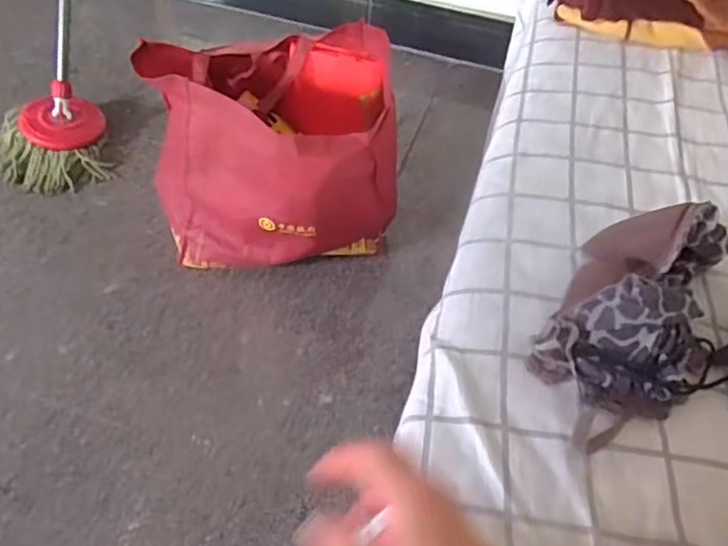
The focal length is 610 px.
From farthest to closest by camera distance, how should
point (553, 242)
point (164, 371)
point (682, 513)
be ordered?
1. point (164, 371)
2. point (553, 242)
3. point (682, 513)

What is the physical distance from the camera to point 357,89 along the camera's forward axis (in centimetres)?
108.5

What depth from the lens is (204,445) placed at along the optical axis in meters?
0.903

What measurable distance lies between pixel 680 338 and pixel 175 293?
826 mm

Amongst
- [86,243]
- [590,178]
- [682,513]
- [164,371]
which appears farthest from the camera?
[86,243]

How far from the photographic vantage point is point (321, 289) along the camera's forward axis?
3.653 ft

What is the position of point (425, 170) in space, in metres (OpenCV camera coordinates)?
(0.138, -0.230, 1.372)

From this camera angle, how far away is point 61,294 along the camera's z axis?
3.571ft

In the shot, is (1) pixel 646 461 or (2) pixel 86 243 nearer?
(1) pixel 646 461

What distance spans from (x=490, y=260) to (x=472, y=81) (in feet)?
3.817

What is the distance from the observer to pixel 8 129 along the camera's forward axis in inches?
52.89

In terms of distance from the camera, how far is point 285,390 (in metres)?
0.967

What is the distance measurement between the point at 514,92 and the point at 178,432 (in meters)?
0.691

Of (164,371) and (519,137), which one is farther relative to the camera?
(164,371)

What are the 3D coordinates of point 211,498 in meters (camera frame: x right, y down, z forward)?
(-0.211, 0.312, 0.849)

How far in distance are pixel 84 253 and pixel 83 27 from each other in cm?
83.6

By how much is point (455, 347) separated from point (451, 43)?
1328mm

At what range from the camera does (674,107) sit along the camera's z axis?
808 millimetres

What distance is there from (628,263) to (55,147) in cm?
116.9

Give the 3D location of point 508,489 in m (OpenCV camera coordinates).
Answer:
(0.112, 0.167, 0.476)

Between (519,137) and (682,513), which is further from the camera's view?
(519,137)

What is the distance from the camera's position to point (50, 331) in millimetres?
1038

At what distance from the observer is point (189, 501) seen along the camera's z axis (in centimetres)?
84.4
